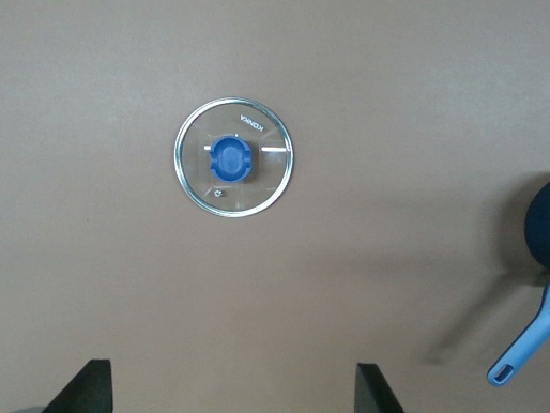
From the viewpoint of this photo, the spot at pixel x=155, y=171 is 0.614 metres away.
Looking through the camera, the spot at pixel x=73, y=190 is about 0.617 metres away.
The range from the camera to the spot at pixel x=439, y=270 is 0.639 metres.
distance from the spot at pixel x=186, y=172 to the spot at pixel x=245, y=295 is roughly 0.210 metres
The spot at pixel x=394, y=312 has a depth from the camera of 0.648 metres.
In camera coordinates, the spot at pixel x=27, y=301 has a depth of 0.643 metres.
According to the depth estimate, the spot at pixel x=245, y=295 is 0.643 metres from the camera.
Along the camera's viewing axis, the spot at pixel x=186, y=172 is 0.614 metres out.
